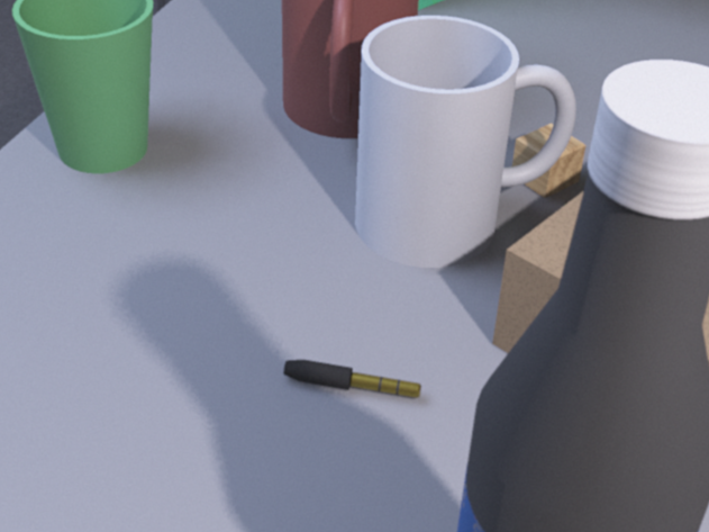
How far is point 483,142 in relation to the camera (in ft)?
1.60

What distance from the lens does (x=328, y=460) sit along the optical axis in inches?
17.09

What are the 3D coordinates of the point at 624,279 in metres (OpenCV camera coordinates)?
(0.054, 0.003, 0.219)

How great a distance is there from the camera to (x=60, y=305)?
49.9cm

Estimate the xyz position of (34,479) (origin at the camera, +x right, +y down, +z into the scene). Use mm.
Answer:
(-123, 82, 423)

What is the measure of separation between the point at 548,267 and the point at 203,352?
0.502 feet

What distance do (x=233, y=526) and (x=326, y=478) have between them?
0.136 ft

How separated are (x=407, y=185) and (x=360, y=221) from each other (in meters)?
0.05

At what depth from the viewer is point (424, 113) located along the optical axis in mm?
472

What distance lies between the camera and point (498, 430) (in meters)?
0.26

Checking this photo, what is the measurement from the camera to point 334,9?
536 mm

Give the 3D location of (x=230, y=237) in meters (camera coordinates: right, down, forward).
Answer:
(-0.061, -0.014, 0.540)

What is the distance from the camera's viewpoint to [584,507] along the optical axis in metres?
0.24

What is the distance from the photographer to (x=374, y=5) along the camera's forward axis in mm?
561

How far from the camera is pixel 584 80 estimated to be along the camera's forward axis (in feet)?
2.19
